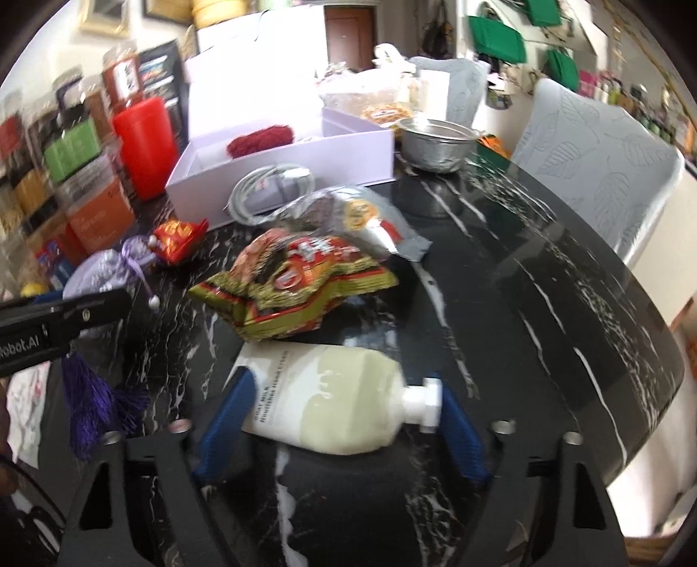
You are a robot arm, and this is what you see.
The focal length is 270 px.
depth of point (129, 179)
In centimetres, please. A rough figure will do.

26 centimetres

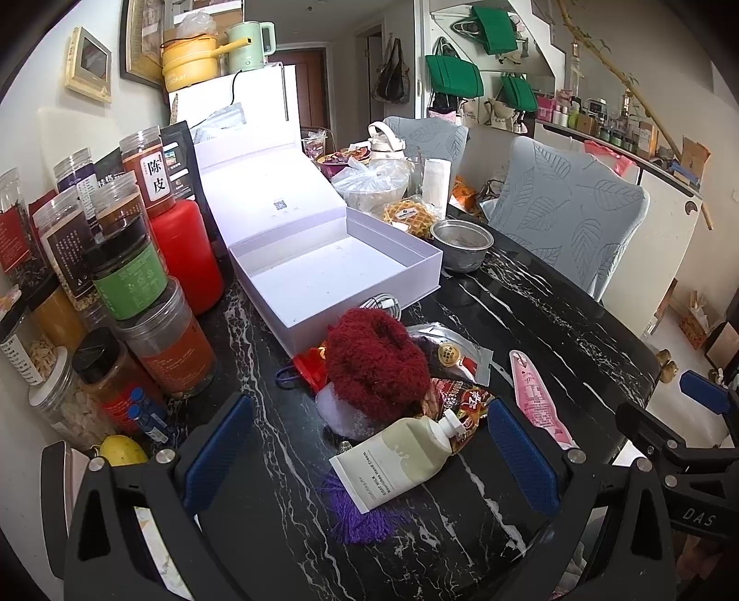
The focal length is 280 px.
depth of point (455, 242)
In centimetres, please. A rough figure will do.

45 centimetres

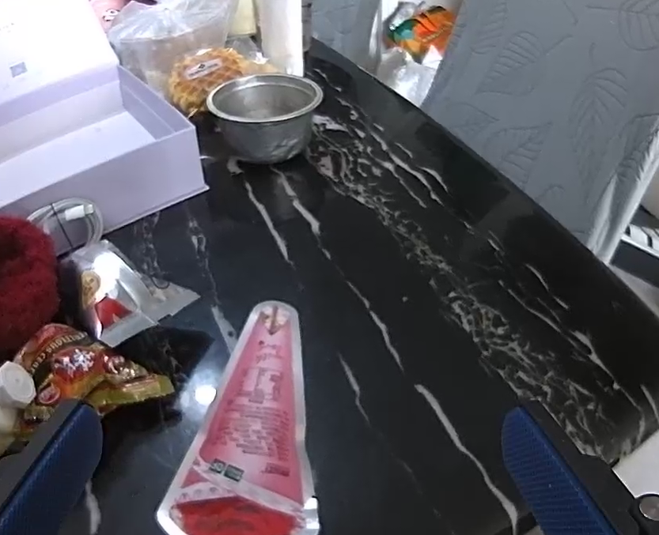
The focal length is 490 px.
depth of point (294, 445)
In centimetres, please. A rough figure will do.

23 centimetres

